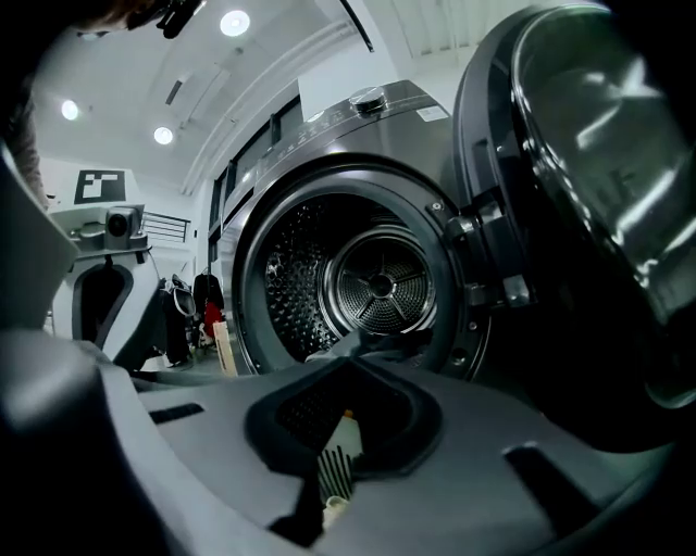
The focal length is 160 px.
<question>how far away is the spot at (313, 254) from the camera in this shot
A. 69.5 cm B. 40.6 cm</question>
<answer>A. 69.5 cm</answer>
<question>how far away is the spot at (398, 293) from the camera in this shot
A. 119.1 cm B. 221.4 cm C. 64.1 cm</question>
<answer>C. 64.1 cm</answer>
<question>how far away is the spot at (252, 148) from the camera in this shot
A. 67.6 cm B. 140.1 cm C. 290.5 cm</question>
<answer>C. 290.5 cm</answer>
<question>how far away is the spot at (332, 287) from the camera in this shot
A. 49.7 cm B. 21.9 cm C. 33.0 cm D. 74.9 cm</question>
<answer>D. 74.9 cm</answer>
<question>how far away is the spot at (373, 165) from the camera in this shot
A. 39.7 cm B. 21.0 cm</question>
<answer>B. 21.0 cm</answer>
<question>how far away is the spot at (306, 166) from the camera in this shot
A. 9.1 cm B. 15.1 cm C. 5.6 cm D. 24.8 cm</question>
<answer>D. 24.8 cm</answer>
